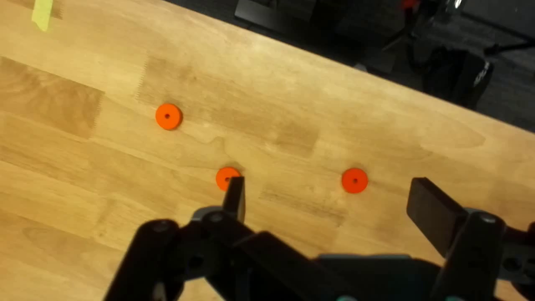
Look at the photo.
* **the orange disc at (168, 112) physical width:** 3.7 cm
